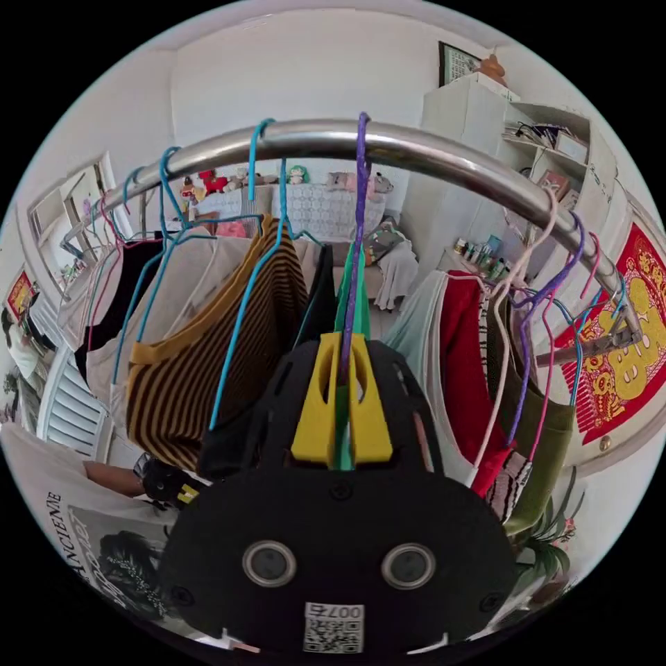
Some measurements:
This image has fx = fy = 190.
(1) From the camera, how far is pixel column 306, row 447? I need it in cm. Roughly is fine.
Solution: 6 centimeters or so.
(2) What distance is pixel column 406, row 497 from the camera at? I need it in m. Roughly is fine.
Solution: It's about 0.04 meters away.
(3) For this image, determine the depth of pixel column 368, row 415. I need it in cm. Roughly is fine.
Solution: It's about 7 centimeters away.
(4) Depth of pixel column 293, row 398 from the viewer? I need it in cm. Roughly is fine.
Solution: Maybe 8 centimeters.
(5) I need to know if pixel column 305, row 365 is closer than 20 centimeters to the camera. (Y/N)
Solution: Y.
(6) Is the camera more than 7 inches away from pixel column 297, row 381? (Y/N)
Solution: N.
